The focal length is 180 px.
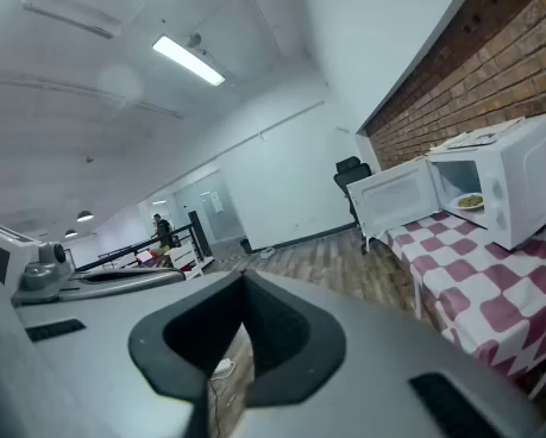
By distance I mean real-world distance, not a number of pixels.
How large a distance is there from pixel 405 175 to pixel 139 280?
2.888 feet

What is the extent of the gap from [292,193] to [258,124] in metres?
1.39

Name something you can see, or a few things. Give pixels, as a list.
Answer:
- plate [469, 200]
- microwave [515, 181]

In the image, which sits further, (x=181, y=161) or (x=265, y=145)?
(x=181, y=161)

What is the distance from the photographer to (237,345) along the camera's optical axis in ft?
4.66

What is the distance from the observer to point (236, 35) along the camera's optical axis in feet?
5.32

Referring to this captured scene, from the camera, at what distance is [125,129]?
2.64 meters

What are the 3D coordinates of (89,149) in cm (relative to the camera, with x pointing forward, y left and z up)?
(251.1, 396.1, 133.6)

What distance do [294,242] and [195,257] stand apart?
68.60 inches

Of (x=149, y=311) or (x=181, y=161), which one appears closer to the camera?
(x=149, y=311)

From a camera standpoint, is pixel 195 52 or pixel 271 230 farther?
pixel 271 230

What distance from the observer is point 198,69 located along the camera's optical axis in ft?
5.36

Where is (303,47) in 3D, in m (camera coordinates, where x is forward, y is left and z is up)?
(2.246, -0.652, 2.894)

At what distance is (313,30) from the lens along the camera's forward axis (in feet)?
4.73

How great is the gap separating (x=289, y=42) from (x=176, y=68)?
1.86 metres

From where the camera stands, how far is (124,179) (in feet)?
13.69

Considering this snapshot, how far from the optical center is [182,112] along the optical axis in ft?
10.29

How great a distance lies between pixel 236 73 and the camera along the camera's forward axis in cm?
247.3
